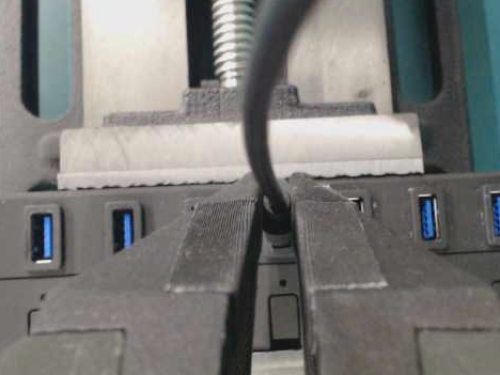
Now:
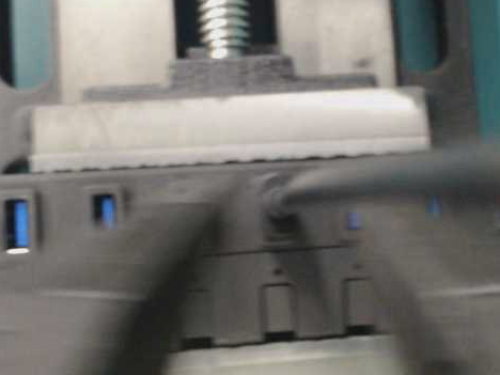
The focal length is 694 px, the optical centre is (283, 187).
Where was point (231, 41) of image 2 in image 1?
[240, 72]
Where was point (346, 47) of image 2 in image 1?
[347, 80]
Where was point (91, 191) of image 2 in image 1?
[112, 207]
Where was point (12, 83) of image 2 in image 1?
[36, 113]
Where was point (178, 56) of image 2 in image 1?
[192, 86]
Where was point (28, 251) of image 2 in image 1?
[52, 262]
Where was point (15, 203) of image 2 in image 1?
[41, 217]
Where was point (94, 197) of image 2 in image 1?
[114, 212]
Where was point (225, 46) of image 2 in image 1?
[235, 76]
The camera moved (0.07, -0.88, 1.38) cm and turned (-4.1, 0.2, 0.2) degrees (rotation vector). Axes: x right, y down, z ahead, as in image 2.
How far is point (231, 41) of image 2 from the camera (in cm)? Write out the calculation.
In image 1: (240, 72)
Lens distortion: small
Without the rotation = (240, 72) rotated by (4.1, -0.2, -0.2) degrees = (236, 20)
Shift in y = 20 - 41 = -21 px
Pixels from centre = 20 - 187 = -167 px
Depth = (focal length · move down - pixels from centre · move ahead) / shift = (694 · (-0.88) - (-167) · 1.38) / (-21) = (-610.72 - (-230.46)) / (-21) = -380.26 / (-21) = 18.1 cm
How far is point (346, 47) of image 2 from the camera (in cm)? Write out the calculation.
In image 1: (347, 80)
Lens distortion: small
Without the rotation = (347, 80) rotated by (4.1, -0.2, -0.2) degrees = (345, 28)
Shift in y = 28 - 47 = -19 px
Pixels from centre = 28 - 187 = -159 px
Depth = (focal length · move down - pixels from centre · move ahead) / shift = (694 · (-0.88) - (-159) · 1.38) / (-19) = (-610.72 - (-219.42)) / (-19) = -391.3 / (-19) = 20.6 cm
